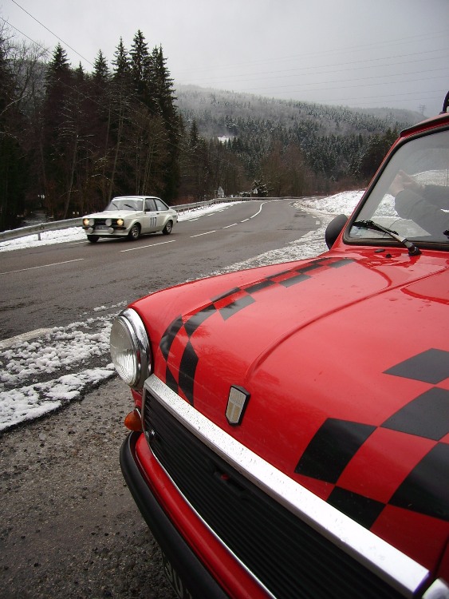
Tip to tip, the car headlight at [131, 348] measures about 6.7 inches.
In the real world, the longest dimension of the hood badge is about 2.8 inches.
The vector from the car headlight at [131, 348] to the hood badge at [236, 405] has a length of 10.9 inches.
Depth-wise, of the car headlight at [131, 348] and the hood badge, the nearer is the hood badge.
